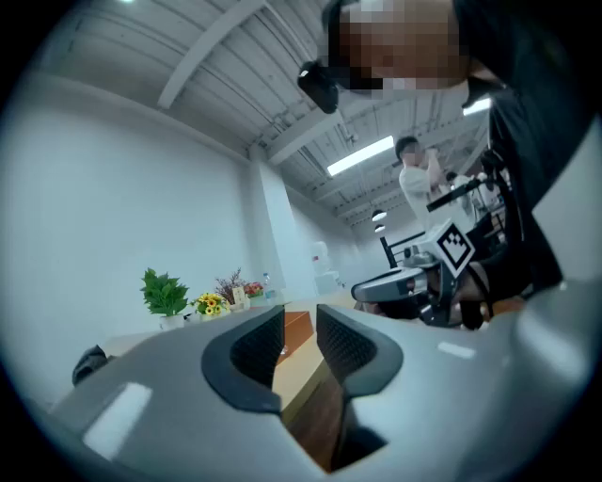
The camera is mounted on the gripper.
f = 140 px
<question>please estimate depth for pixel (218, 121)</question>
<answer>59.1 inches</answer>
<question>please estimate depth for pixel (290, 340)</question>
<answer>9.6 inches</answer>
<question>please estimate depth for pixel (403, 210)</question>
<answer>174.9 inches</answer>
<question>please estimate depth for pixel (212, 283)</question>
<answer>41.5 inches</answer>
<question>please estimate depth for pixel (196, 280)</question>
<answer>37.7 inches</answer>
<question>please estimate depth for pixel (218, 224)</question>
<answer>51.1 inches</answer>
